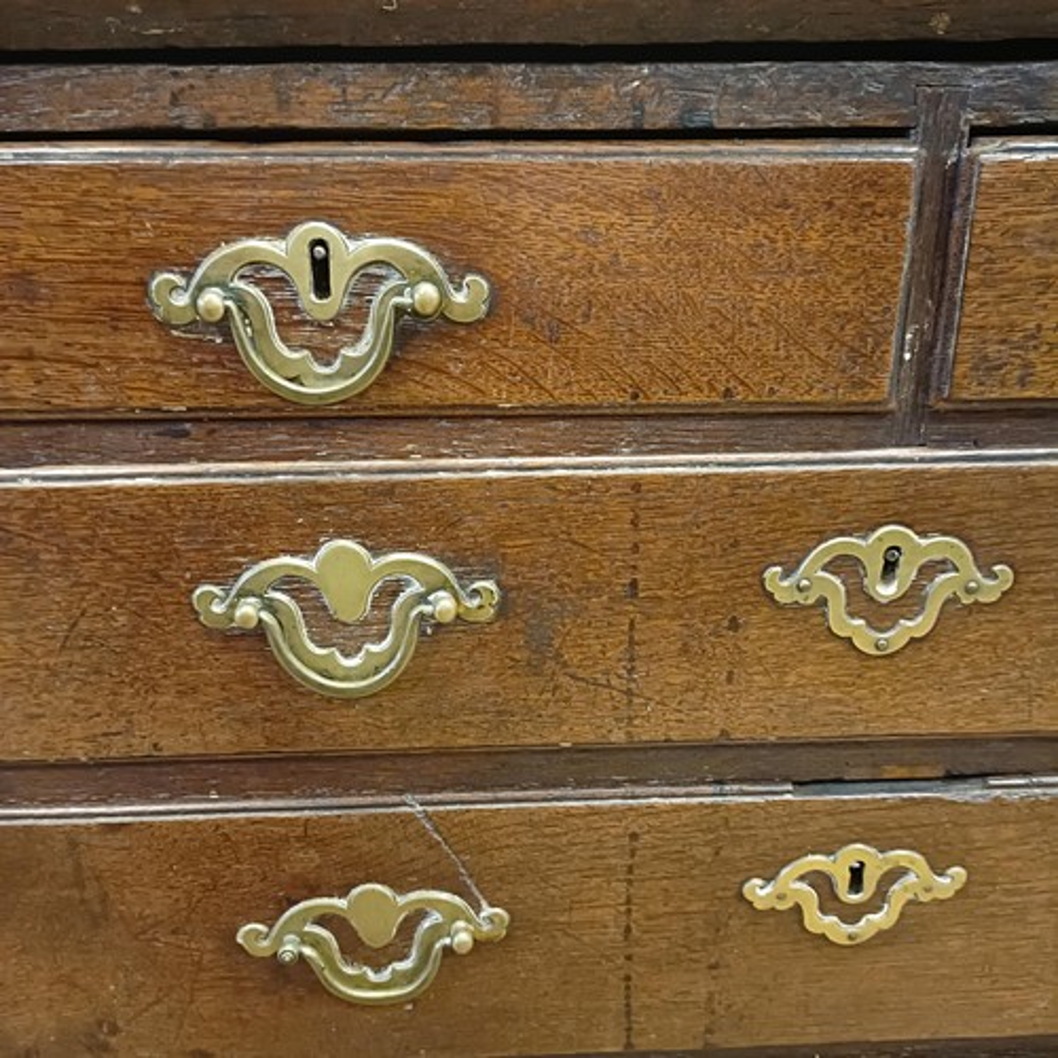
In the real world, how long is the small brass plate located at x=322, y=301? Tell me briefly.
End to end, the small brass plate located at x=322, y=301 spans about 115 millimetres.
